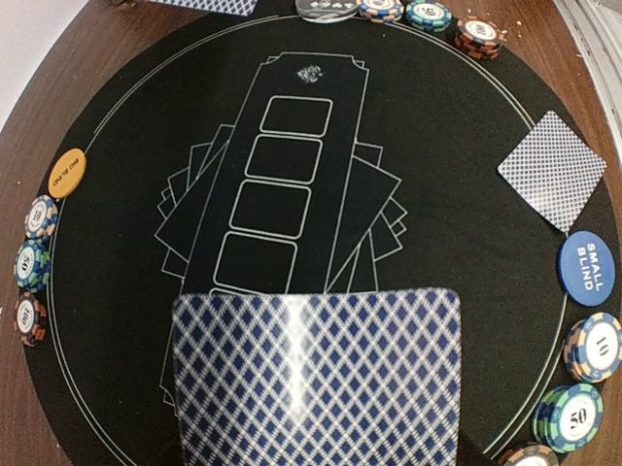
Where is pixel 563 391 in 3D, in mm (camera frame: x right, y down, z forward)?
(136, 83, 135)

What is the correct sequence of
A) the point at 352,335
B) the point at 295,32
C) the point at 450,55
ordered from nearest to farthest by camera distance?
the point at 352,335 < the point at 450,55 < the point at 295,32

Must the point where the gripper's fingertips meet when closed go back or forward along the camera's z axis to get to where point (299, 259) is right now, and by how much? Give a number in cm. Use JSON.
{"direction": "forward", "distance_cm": 9.1}

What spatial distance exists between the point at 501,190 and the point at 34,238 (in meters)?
0.358

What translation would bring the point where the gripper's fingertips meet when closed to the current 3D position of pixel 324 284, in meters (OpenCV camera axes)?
(0.001, -0.030, 0.085)

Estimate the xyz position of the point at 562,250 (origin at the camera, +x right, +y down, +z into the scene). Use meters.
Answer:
(0.148, 0.005, 0.163)

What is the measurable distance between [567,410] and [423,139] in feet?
0.613

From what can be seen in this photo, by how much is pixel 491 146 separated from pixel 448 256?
0.085m

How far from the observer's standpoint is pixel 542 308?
15.9cm

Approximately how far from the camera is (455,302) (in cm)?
6.2

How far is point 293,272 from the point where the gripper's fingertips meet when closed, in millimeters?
98

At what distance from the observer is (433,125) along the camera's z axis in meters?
0.200

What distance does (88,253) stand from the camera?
203mm

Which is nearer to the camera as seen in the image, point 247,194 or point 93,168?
point 247,194

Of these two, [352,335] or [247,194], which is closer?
[352,335]

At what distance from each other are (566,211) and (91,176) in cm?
35.5

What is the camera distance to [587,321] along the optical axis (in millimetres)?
140

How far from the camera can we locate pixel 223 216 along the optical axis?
198mm

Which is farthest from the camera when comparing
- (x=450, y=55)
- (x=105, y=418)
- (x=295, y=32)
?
(x=295, y=32)

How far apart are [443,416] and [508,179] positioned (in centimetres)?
17.5

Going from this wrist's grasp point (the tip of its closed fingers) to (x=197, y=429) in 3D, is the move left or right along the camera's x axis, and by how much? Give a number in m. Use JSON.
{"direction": "left", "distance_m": 0.025}

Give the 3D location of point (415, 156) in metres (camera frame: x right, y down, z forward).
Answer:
(0.060, -0.054, 0.195)

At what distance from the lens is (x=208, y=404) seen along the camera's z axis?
0.056 metres

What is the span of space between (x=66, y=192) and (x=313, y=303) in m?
0.271

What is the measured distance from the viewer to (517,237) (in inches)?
6.79

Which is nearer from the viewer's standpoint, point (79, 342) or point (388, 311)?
point (388, 311)

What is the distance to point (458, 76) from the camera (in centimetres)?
21.1
